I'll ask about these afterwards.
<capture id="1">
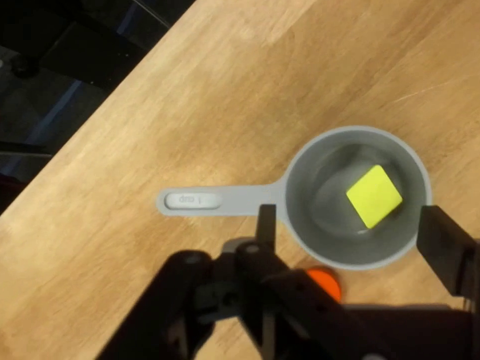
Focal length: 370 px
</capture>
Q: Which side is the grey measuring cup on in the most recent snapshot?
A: right
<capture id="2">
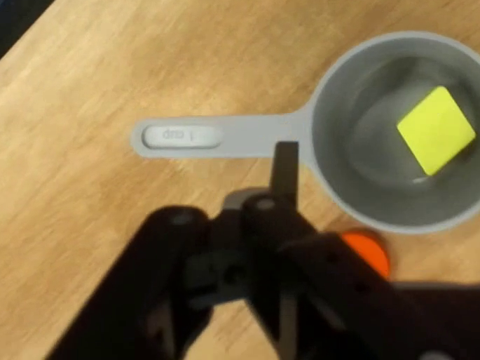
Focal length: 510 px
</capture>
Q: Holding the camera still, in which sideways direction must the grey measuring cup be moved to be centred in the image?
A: left
